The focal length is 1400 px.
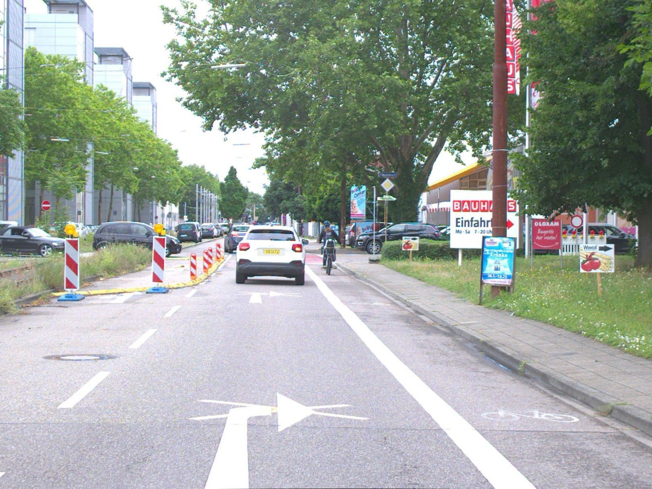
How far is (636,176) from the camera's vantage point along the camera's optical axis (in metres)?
41.2

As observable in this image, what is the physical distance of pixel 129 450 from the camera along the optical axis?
9847mm

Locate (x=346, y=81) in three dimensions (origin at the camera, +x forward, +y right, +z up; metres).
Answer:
(67.95, 1.01, 7.88)

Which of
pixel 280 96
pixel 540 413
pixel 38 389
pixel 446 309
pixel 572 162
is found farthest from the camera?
pixel 280 96

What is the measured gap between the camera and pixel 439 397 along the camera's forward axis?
13385mm

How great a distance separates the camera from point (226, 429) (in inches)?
427

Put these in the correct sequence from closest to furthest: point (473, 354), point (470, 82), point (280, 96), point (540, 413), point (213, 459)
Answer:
point (213, 459) → point (540, 413) → point (473, 354) → point (470, 82) → point (280, 96)

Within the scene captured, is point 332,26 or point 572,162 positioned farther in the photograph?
point 332,26

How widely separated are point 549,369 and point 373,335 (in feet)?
17.9

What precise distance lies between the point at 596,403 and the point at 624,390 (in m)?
0.67

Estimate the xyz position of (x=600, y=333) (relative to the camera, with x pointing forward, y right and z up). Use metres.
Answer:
(18.53, 3.65, -1.17)

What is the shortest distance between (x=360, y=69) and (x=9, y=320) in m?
44.2

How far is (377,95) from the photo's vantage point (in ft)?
222

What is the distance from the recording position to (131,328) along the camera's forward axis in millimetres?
21461

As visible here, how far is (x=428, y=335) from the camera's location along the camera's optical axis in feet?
69.4

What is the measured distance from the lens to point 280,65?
237 ft

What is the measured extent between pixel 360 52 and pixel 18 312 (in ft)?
167

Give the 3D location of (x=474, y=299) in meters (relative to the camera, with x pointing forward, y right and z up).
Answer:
(28.44, 3.03, -1.12)

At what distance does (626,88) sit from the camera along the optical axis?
38232 mm

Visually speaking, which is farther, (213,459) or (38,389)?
(38,389)

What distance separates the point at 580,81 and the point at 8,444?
107 ft

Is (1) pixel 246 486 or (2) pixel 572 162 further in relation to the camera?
(2) pixel 572 162

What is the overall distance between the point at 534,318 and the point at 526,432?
11.5 metres
